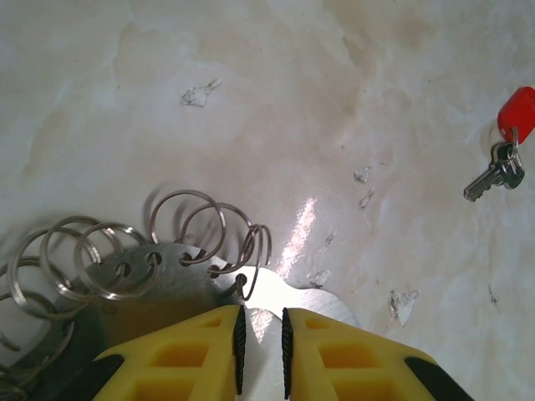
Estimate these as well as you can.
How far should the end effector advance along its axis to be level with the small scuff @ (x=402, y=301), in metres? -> 0.036 m
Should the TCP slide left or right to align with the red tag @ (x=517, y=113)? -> Right
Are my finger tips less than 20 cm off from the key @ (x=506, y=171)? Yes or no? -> Yes
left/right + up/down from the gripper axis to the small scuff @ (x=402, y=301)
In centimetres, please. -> 5.7 cm right, 2.4 cm down
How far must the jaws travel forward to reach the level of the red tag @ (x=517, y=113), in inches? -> 4.7 in
